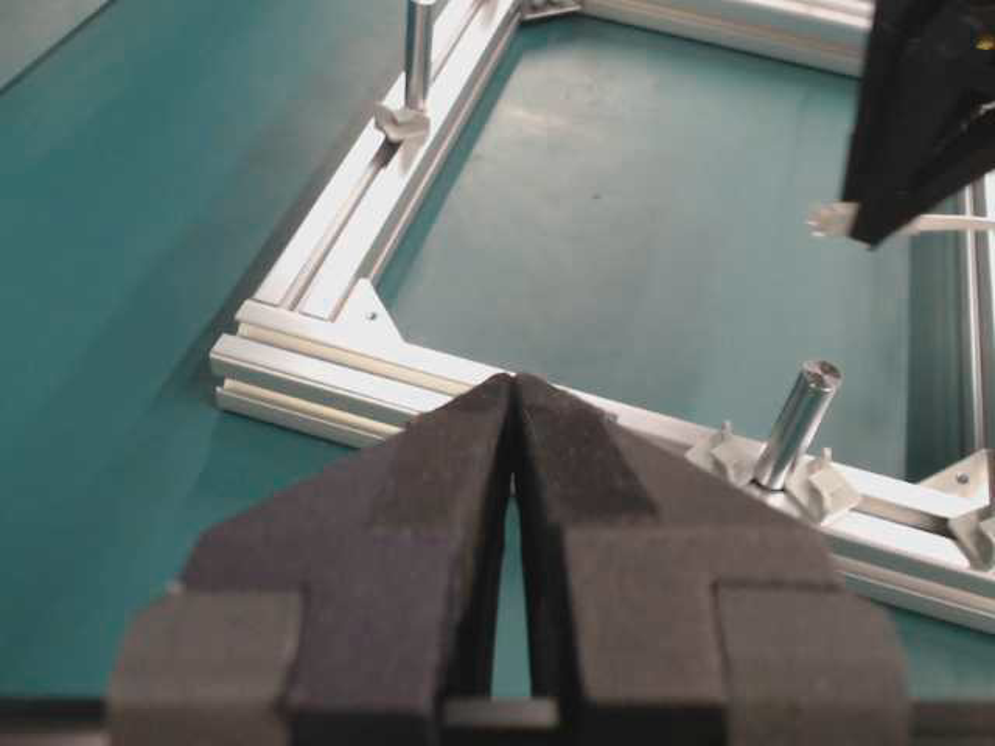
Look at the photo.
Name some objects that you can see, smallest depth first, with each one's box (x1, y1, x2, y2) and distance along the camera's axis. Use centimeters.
metal cylindrical rod: [754, 361, 843, 490], 29.7 cm
aluminum profile frame: [210, 0, 995, 633], 35.4 cm
metal cylindrical rod: [404, 0, 435, 112], 43.2 cm
metal cylindrical rod: [962, 179, 995, 454], 43.5 cm

